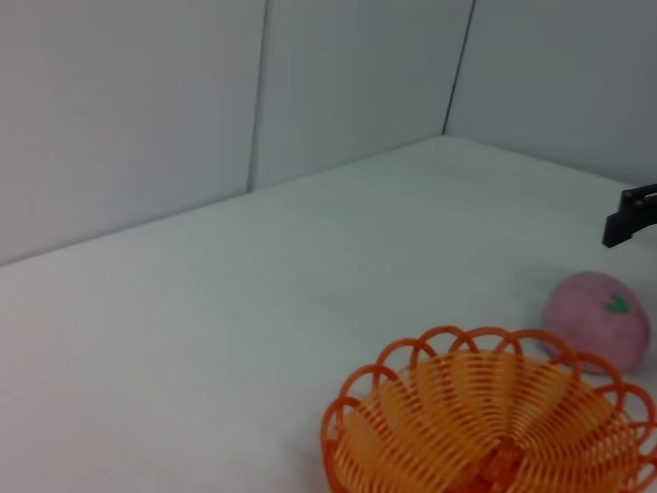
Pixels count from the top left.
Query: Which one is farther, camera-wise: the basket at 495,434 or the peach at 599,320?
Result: The peach.
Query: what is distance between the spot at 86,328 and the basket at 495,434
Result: 225 mm.
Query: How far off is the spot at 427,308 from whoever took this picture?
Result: 451 mm.
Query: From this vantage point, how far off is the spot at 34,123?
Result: 404 mm.
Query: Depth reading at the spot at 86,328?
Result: 376 mm.
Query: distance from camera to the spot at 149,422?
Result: 313 mm.
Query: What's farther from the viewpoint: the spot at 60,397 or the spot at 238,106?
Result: The spot at 238,106.
